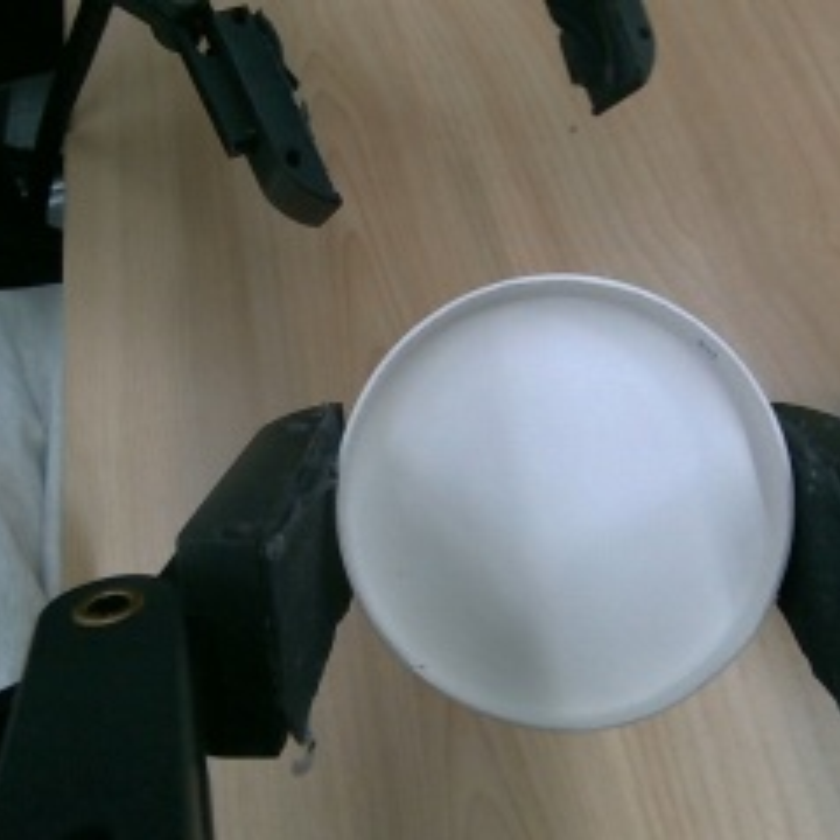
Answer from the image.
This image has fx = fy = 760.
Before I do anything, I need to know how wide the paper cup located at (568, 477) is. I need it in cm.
5.0 centimetres
